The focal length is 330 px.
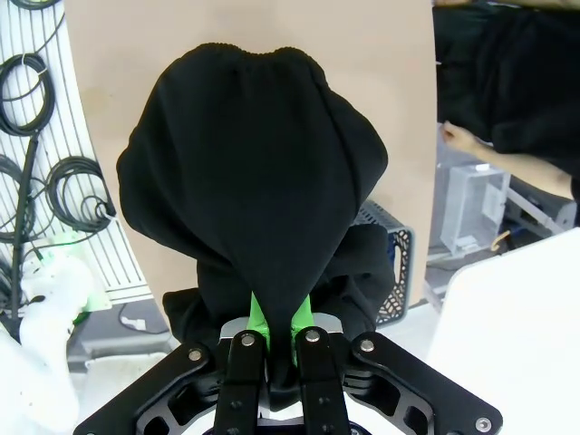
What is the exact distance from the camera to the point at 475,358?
40.54 inches

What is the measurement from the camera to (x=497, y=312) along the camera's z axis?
0.912m

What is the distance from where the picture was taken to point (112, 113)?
0.439 m

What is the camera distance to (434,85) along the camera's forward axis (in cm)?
51.6

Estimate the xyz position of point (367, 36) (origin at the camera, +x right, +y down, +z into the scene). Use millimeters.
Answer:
(125, -301, 458)

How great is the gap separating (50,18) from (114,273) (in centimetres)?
61.2

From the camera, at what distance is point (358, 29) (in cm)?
45.0

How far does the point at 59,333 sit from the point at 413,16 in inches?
34.67

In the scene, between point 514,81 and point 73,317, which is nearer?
point 514,81

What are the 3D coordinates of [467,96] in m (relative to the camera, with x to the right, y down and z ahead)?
(0.385, -0.279, 0.605)

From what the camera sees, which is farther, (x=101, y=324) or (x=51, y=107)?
(x=101, y=324)

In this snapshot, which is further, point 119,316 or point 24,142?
point 119,316

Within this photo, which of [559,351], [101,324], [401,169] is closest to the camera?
[401,169]

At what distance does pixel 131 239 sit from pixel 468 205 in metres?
1.871

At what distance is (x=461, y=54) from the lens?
57.1cm

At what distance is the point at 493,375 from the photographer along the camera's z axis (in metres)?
1.175

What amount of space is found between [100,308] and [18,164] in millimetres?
429

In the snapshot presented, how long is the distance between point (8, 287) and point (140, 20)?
0.776 metres

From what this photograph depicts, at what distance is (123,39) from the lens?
0.389 meters

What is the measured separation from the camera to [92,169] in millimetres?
596

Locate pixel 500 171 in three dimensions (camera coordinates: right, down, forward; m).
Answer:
(1.229, -0.312, 1.630)

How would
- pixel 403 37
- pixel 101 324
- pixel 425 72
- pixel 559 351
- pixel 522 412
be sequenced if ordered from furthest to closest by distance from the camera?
pixel 101 324 > pixel 559 351 > pixel 522 412 > pixel 425 72 > pixel 403 37

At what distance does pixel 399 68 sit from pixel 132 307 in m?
1.792
